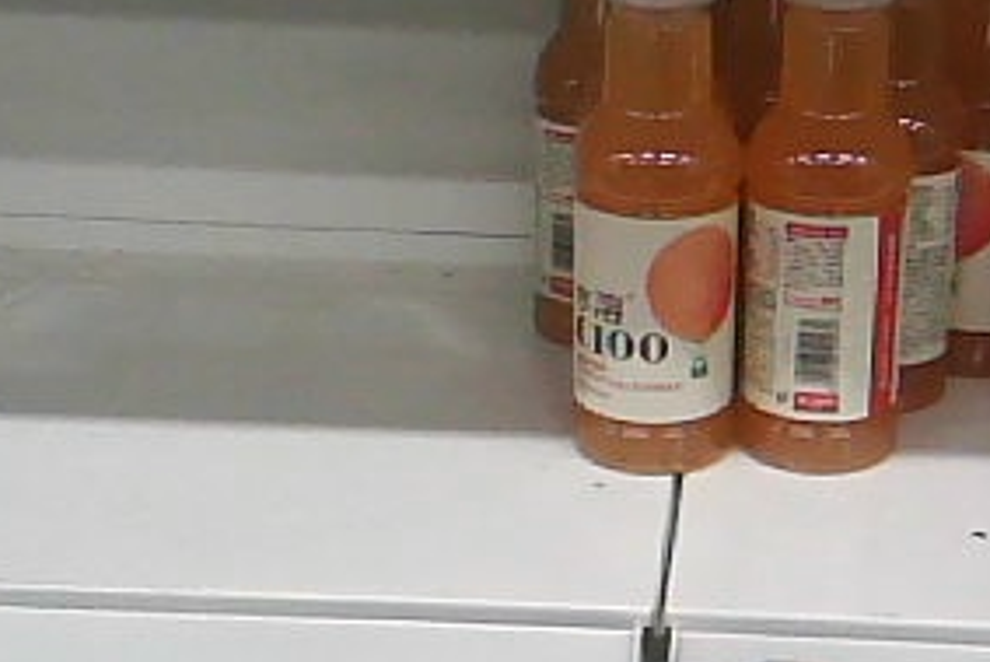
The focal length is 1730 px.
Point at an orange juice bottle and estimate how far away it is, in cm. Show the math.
Location: (827, 155)
Edges: (749, 205), (903, 210)
Apparent size = sqrt((903 - 749)^2 + (210 - 205)^2) = 154 px
True size: about 5.6 cm
Depth = focal length * true size / apparent size = 1730 * 5.6 / 154 = 62.9 cm
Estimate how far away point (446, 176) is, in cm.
86.1
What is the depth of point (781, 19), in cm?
64.4
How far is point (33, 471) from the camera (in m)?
0.649
